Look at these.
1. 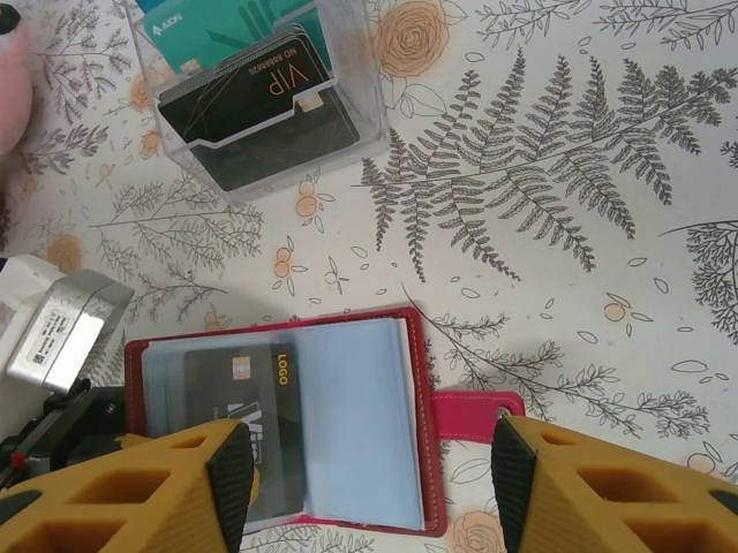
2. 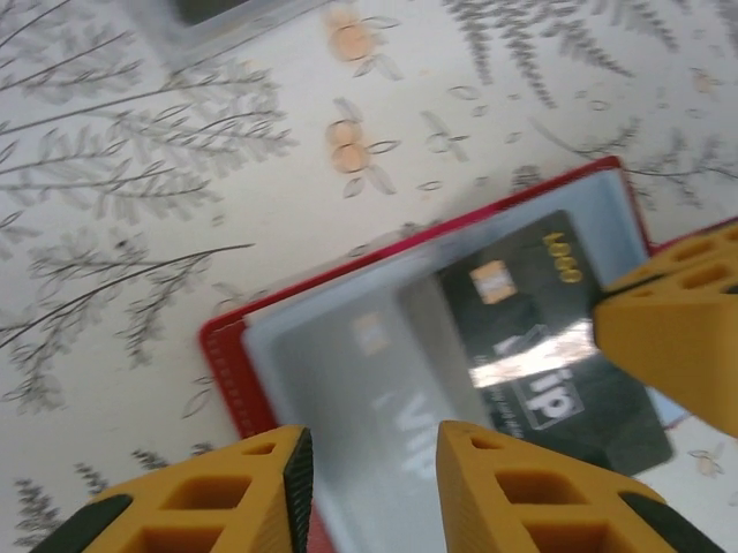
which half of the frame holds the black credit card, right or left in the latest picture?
Right
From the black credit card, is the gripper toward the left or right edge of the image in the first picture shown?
Right
